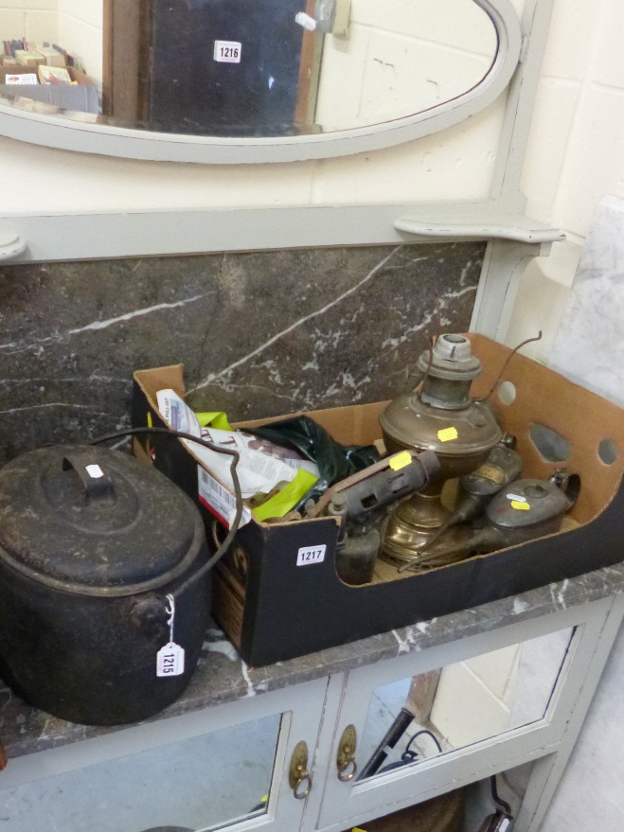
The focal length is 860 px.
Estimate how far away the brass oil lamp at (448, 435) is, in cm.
123.8
